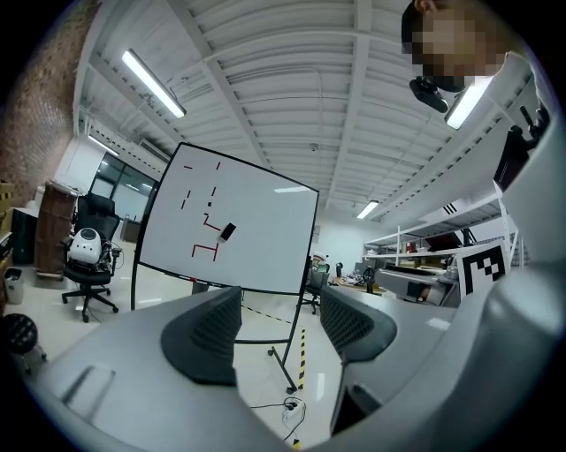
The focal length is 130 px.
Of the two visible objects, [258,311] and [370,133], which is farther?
[258,311]

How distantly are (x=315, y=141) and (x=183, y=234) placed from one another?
227.1cm

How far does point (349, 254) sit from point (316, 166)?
116.50 inches

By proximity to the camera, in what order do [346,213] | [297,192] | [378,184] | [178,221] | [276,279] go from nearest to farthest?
[178,221]
[276,279]
[297,192]
[378,184]
[346,213]

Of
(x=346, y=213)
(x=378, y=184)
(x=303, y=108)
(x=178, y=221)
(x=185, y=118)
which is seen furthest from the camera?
(x=346, y=213)

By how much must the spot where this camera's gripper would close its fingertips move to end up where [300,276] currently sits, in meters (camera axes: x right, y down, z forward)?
(0.131, 0.359, 0.894)

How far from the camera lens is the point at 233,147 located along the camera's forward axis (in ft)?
8.290

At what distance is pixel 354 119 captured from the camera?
49.17 inches

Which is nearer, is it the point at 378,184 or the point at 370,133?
the point at 370,133

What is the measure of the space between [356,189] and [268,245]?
3.122m

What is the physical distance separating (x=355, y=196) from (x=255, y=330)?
3855 millimetres

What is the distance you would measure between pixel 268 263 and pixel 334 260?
366.5cm

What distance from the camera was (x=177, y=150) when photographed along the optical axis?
74.5 cm

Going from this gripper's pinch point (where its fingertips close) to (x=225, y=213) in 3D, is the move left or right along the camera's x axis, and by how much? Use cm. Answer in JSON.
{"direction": "left", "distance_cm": 39.0}

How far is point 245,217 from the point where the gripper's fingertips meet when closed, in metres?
0.834

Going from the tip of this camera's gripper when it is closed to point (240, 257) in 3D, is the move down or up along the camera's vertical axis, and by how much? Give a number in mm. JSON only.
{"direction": "down", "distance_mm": 166}

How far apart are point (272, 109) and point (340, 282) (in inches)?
128.77

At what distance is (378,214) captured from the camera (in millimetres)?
3742

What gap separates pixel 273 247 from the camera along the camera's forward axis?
947mm

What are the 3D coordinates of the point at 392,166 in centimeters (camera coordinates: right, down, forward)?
(203.6, -108.3, 195.6)

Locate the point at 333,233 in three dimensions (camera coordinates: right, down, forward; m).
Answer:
(1.687, 0.299, 4.227)

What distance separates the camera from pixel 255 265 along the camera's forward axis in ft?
2.898

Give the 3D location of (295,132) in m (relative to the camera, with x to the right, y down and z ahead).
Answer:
(0.214, -1.485, 1.906)

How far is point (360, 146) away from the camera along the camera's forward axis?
180.4 cm

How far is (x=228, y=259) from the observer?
2.699 ft

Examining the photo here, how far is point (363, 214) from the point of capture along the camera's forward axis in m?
3.323

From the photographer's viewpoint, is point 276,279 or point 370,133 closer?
point 276,279
